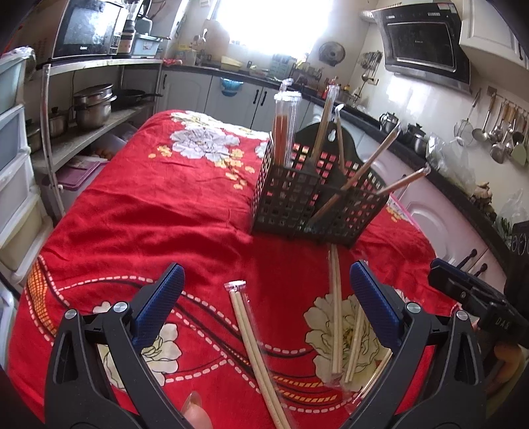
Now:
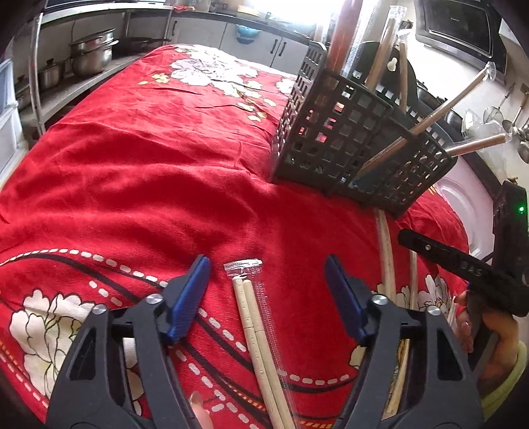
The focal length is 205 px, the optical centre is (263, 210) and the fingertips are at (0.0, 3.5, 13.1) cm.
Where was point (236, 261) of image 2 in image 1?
[230, 282]
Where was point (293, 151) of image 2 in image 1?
[262, 214]
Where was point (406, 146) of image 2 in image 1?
[340, 199]
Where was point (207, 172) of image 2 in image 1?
[210, 232]
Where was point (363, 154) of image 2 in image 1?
[309, 210]
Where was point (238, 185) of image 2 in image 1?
[229, 239]
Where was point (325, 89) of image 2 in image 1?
[275, 176]
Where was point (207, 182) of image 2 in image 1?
[210, 238]
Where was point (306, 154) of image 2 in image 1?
[271, 215]
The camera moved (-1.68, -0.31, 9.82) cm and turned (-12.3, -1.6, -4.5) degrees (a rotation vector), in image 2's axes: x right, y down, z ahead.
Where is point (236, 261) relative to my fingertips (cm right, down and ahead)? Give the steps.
In image 1: (230, 282)
Lens distortion: too large to triangulate
Depth ≈ 12.0 cm
Right of the camera = (x - centre x) · depth / focal length = (236 - 263) · 12.0 / 205 = -1.6 cm
Down from the camera = (y - centre y) · depth / focal length = (261 - 210) · 12.0 / 205 = 3.0 cm
From the fingertips = (right, down, depth) - fingertips = (-1.6, 3.0, 12.0) - (0.0, 3.5, 13.1) = (-1.6, -0.5, -1.1) cm
Would closing now pinch that exact spot? yes
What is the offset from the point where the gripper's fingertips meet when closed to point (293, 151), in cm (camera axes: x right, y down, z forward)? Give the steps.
In image 1: (262, 214)
Lens distortion: small
Without the rotation = (262, 214) rotated by (12.3, 1.6, 4.5) degrees = (269, 170)
Shift in x = 269 - 293 = -24 px
Pixels from centre = 269 - 263 = 6 px
Depth = (focal length · move right - pixels from centre · move ahead) / shift = (205 · (-1.68) - 6 · 9.82) / (-24) = (-344.4 - 58.92) / (-24) = -403.32 / (-24) = 16.8 cm
Right of the camera ≈ 2.5 cm
Down from the camera ≈ -5.0 cm
From the fingertips = (right, down, depth) - fingertips = (2.5, -5.0, 16.8) - (0.0, 3.5, 13.1) = (2.5, -8.5, 3.7) cm
Would closing now pinch that exact spot? no
